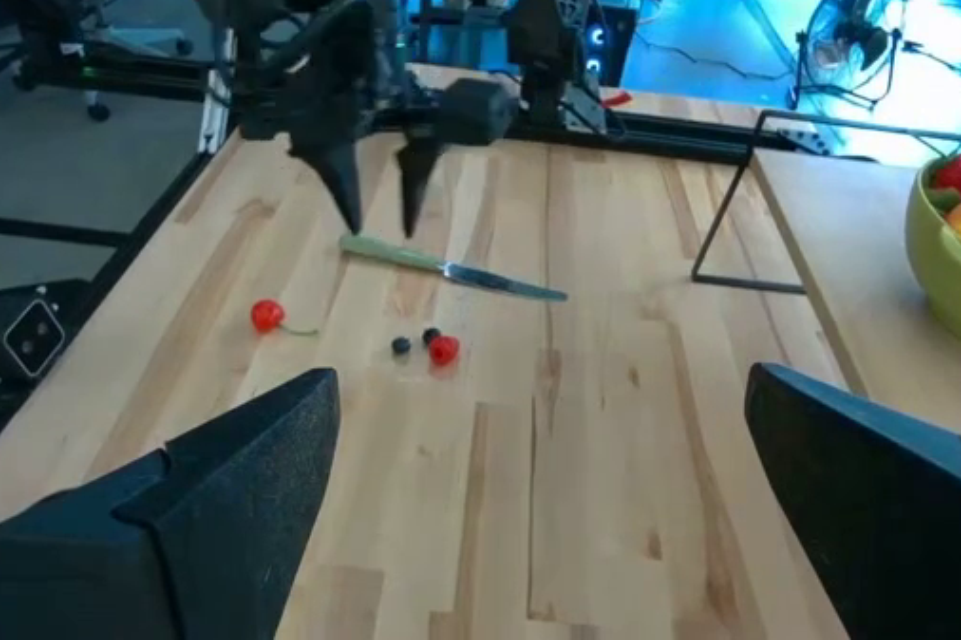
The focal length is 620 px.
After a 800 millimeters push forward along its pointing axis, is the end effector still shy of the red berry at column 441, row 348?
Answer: Nope
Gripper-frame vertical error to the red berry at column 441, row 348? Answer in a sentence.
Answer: It's 154 millimeters down in the gripper's frame.
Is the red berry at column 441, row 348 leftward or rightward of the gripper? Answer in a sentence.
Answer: For the red berry at column 441, row 348, it's left.
